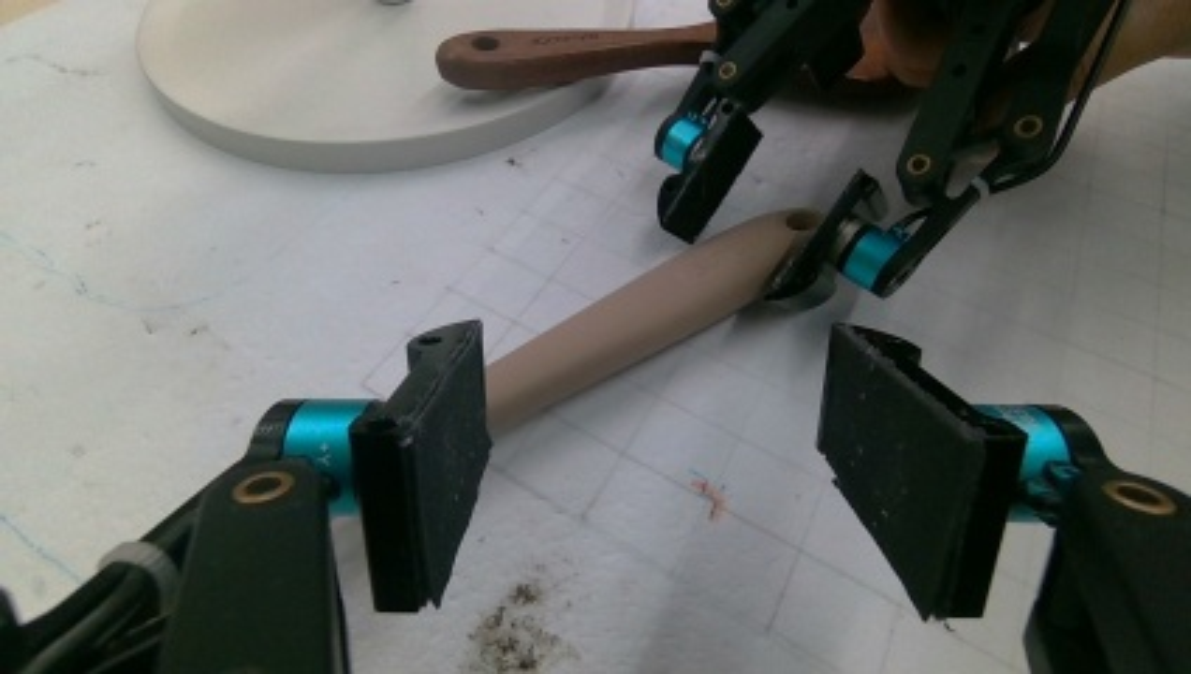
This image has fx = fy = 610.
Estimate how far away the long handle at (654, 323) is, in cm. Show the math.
Real size ≈ 2.0 cm
Edges: (634, 283), (667, 348)
Size in the image = sqrt((667 - 634)^2 + (348 - 283)^2) = 73 px
Distance = focal length * real size / size in the image = 610 * 2.0 / 73 = 16.7 cm
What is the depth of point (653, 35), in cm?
22.8
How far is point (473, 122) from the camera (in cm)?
21.5
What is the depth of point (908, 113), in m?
0.242
